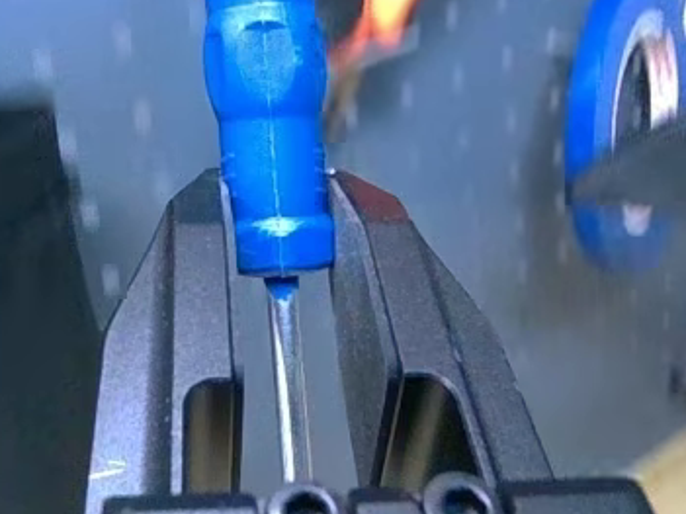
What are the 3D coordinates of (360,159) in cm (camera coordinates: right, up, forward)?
(0.6, 3.5, 27.2)

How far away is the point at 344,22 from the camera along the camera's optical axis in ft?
0.728

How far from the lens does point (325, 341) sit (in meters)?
0.290

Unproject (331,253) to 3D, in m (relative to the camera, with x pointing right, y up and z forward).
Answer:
(-0.002, 0.001, 0.132)

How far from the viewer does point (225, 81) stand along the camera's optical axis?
126 millimetres

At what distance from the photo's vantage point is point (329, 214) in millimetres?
134

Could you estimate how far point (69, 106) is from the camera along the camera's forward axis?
0.690 feet

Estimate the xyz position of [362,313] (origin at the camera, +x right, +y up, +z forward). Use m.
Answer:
(0.002, -0.008, 0.109)

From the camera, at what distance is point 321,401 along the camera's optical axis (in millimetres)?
301

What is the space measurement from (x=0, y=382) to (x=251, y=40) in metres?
0.081

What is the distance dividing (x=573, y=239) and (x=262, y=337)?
170 mm

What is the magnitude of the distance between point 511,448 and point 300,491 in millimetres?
28

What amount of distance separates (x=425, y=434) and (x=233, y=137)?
0.194ft

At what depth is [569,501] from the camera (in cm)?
7.1

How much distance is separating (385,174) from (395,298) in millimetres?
180

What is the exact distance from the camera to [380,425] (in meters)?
0.098

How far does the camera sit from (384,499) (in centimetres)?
6.9

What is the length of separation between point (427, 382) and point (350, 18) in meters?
0.154
